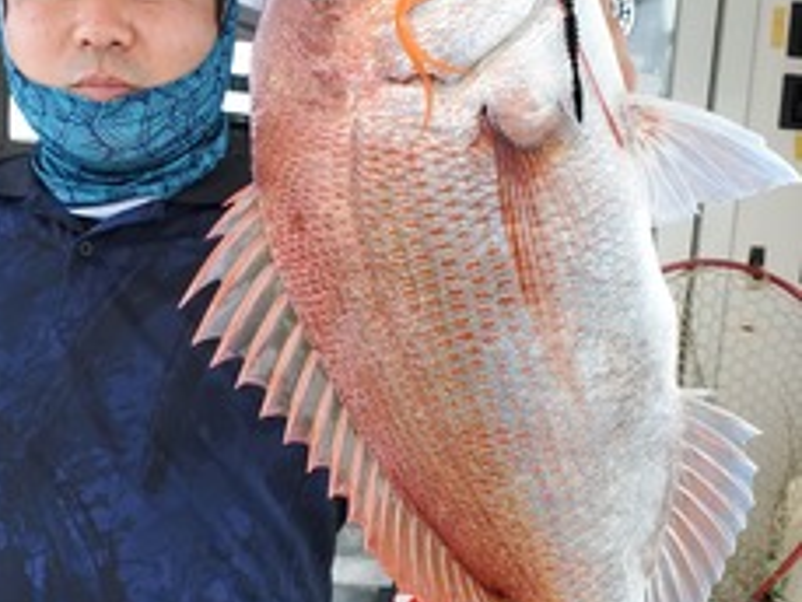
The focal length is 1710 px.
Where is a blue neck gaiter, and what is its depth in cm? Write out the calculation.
Location: (131, 131)
Endpoints: (36, 159), (222, 103)
Apparent span = √((222 − 36)² + (159 − 103)²) = 194 px
True span ≈ 16.6 cm
Depth = focal length × true span ÷ apparent span = 1710 × 16.6 ÷ 194 = 146.3 cm
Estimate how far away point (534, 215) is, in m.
1.131
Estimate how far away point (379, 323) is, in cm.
116.0
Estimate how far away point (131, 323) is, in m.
1.450
